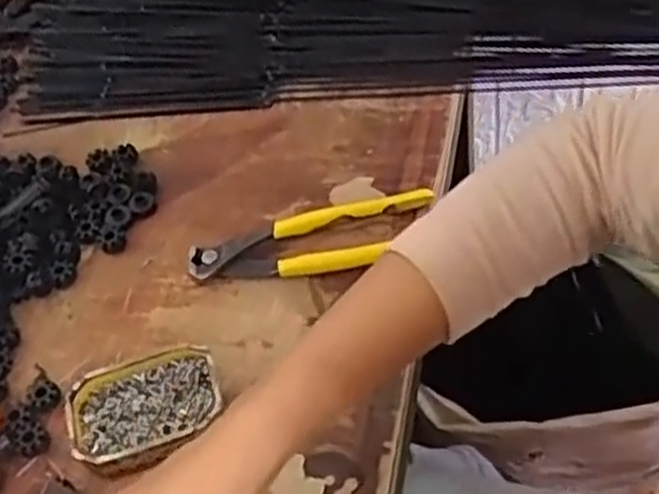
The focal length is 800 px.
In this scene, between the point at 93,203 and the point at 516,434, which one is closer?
the point at 93,203

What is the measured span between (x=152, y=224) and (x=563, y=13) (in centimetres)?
33.5

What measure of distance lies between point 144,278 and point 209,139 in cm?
13.1

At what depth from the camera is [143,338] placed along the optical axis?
509 mm

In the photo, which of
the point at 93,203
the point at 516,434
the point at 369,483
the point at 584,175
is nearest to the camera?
the point at 584,175

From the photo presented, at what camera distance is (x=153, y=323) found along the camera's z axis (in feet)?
1.689

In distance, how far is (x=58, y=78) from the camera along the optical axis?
0.670 meters

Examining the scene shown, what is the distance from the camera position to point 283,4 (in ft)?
2.080

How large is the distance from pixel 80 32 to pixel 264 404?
0.448 metres

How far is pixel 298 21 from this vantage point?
0.632 meters

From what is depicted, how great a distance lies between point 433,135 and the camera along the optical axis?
57.1 centimetres

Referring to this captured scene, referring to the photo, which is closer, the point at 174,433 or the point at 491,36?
the point at 174,433

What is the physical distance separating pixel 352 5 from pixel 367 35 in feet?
0.088

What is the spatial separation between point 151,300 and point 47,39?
292 mm

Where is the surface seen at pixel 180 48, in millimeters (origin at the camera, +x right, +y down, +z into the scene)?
(-120, -160, 644)

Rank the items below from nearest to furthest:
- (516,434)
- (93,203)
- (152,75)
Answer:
(93,203) → (152,75) → (516,434)

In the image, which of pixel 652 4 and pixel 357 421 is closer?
pixel 357 421

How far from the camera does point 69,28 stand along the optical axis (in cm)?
68.0

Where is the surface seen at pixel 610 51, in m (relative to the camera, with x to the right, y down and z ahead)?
(0.205, -0.143, 0.590)

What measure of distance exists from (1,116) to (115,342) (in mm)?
263

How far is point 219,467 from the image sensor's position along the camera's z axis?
0.341m

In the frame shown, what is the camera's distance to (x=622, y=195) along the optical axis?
36.9cm

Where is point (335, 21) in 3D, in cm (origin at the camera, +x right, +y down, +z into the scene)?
(0.5, -17.6, 62.5)
